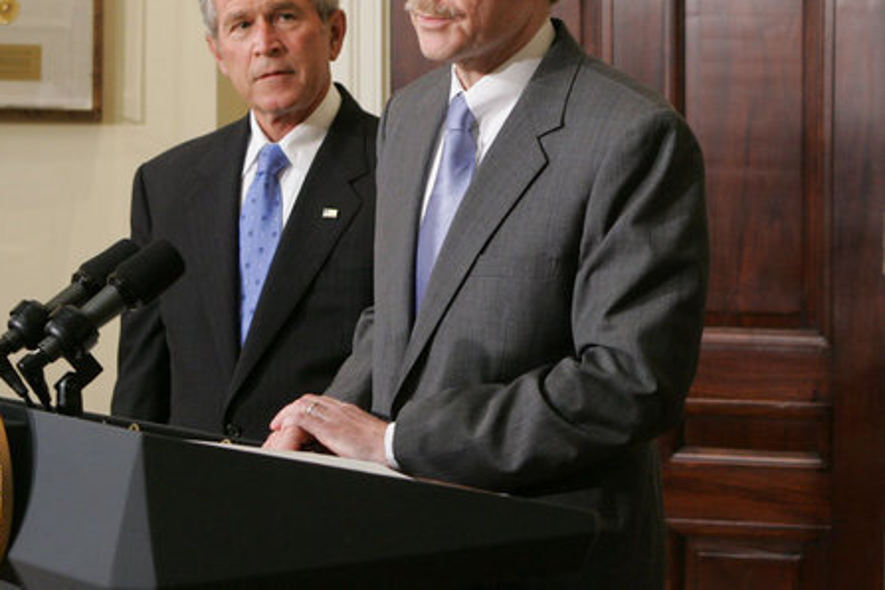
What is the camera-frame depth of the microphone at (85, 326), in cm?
319.2
